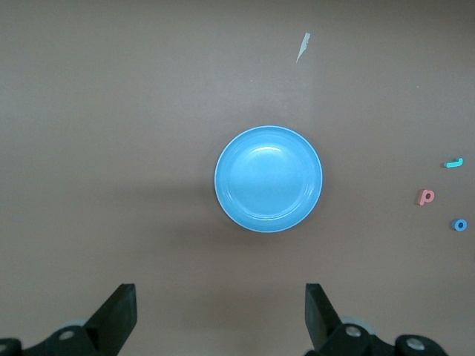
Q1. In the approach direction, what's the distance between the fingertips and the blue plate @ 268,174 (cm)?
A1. 38.0 cm

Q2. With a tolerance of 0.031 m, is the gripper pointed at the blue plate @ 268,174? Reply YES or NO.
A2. NO

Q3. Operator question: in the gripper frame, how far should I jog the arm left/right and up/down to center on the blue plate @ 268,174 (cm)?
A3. right: 6.3 cm and up: 4.1 cm

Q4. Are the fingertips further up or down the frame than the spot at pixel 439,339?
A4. up

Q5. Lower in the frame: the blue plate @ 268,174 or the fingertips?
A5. the fingertips

